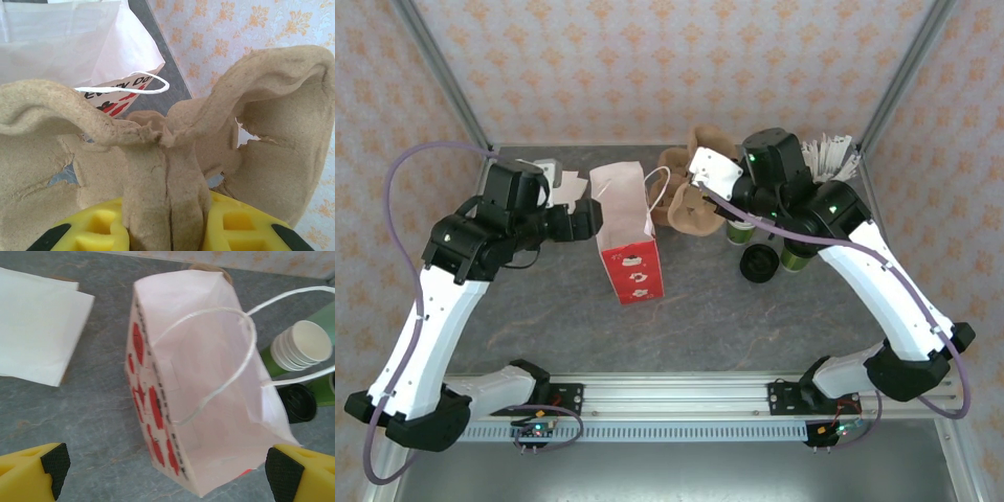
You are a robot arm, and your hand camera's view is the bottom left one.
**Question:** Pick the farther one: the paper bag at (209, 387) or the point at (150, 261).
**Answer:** The more distant is the point at (150, 261).

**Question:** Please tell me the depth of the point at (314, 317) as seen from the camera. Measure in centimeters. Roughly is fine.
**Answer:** Roughly 55 cm.

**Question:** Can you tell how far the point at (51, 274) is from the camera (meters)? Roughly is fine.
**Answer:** Looks like 0.48 m.

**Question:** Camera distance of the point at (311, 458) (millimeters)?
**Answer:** About 75 mm from the camera.

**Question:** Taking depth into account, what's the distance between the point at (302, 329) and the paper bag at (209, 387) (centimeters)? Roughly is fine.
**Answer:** The distance is about 23 cm.

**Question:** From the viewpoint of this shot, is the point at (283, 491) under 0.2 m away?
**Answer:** yep

